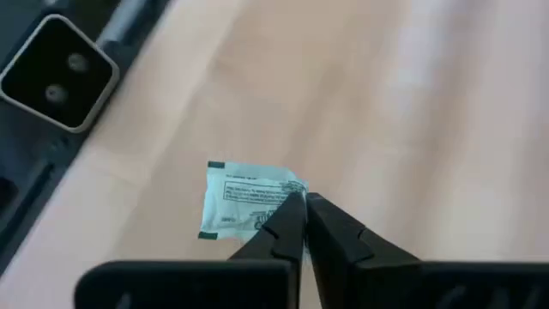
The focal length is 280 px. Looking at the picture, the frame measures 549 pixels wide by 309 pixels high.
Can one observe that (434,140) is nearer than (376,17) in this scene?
Yes

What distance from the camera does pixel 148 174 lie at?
0.144m

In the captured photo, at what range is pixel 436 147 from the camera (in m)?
0.138

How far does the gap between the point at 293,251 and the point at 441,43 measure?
0.509 ft

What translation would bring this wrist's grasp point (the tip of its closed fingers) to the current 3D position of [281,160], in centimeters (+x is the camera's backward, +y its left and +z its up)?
(-3.2, 0.7, 1.6)

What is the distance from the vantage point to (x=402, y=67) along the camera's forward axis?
0.152 meters

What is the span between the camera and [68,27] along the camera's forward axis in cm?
11.4

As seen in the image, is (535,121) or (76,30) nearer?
(76,30)

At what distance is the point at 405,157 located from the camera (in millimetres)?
138

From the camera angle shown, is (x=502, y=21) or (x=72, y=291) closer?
(x=72, y=291)

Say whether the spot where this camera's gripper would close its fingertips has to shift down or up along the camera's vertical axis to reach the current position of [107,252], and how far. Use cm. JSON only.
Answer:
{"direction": "down", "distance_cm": 2.8}

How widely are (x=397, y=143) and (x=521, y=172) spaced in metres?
0.059

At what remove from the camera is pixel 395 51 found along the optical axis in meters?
0.155

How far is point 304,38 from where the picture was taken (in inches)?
6.37

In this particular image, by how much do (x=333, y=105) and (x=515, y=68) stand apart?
0.329 ft

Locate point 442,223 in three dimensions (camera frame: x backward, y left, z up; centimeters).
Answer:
(-12.7, -7.7, -3.1)

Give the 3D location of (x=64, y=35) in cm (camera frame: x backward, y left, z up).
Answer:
(-11.4, 8.8, 5.0)

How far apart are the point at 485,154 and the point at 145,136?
0.175m

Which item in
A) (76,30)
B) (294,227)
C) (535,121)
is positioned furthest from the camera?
(535,121)

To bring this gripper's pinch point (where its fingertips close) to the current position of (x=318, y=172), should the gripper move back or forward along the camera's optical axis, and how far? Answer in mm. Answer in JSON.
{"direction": "forward", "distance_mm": 29}

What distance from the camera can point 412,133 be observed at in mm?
141

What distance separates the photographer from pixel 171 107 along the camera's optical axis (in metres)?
0.154

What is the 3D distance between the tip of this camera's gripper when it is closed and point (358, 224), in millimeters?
35

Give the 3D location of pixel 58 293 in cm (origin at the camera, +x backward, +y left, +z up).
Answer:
(-12.9, 10.2, -6.5)

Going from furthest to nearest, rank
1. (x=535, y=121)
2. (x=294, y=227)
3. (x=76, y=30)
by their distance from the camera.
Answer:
(x=535, y=121) → (x=76, y=30) → (x=294, y=227)

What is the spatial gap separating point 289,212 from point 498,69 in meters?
0.148

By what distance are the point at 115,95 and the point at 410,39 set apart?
0.565 feet
